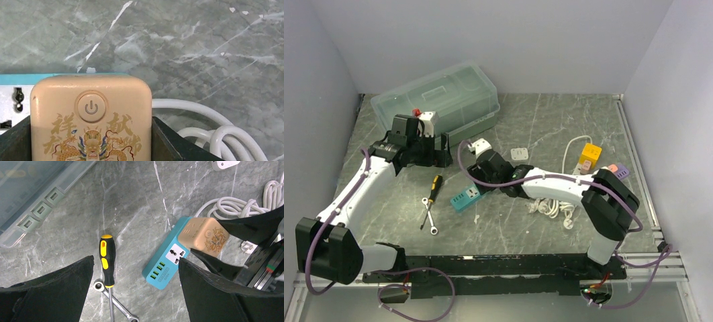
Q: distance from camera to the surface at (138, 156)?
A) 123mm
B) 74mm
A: A
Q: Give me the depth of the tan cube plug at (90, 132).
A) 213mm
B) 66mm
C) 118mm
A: C
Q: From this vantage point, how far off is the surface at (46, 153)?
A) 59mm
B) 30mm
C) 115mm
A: C
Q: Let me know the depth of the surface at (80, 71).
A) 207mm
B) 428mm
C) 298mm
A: A
